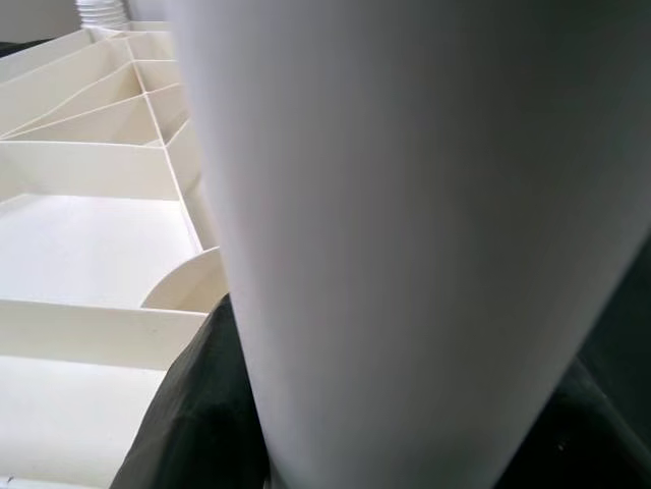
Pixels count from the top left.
<question>How far from the camera would you say the surface at (31, 373) is?
A) 2.7cm B) 4.9cm C) 16.2cm D) 8.9cm</question>
<answer>C) 16.2cm</answer>
<question>Give the depth of the surface at (165, 201) relative to the camera.
A) 11.6cm B) 25.5cm</question>
<answer>B) 25.5cm</answer>
<question>Guess how far the surface at (135, 63) is from the lens.
A) 26.0cm B) 38.0cm</question>
<answer>B) 38.0cm</answer>
